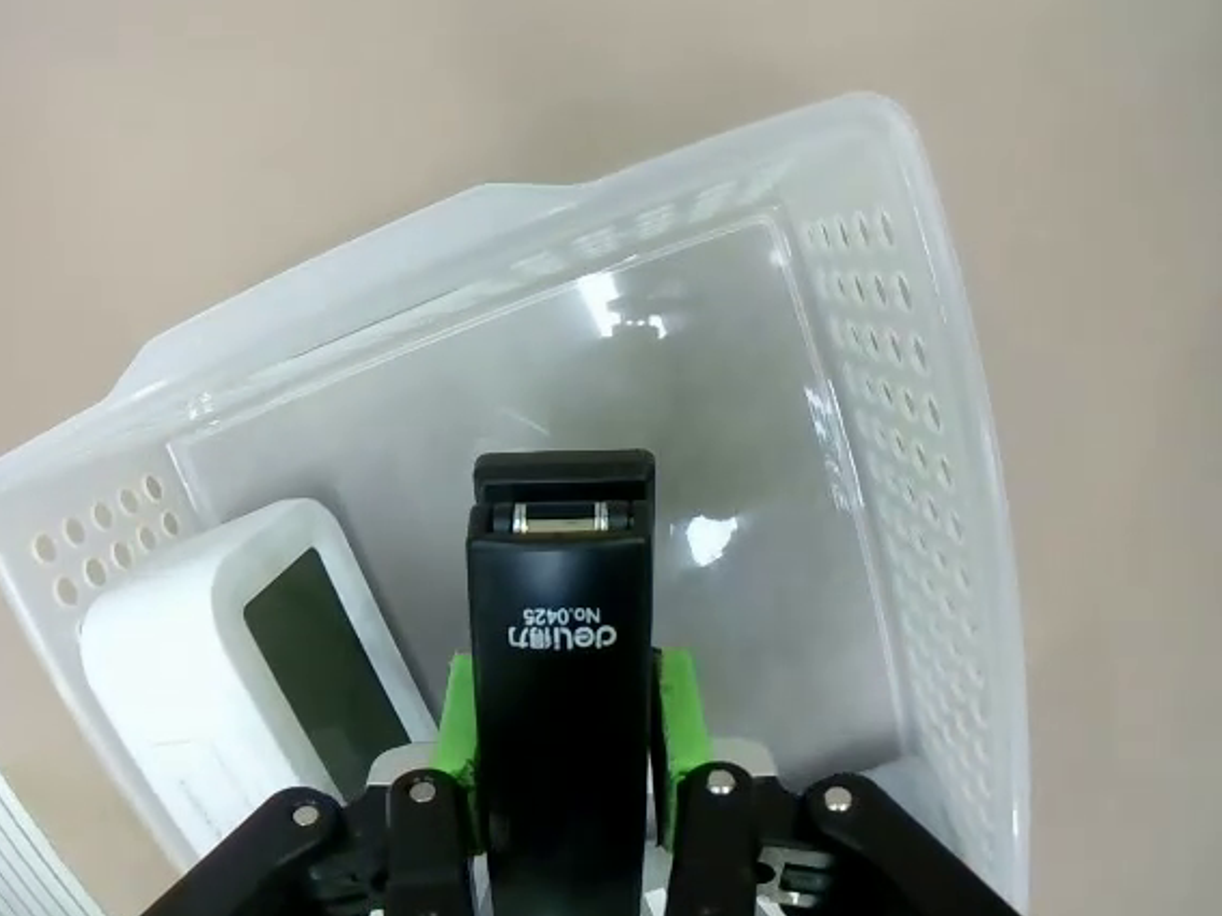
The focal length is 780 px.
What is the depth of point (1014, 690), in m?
0.13
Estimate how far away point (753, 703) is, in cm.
22.6
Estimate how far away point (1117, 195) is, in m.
0.17
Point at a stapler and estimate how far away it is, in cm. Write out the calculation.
Location: (563, 667)
Edges: (477, 701), (649, 701)
Span in pixels = 649 - 477 = 172 px
Physical span: about 2.7 cm
Depth = focal length * physical span / span in pixels = 780 * 2.7 / 172 = 12.2 cm
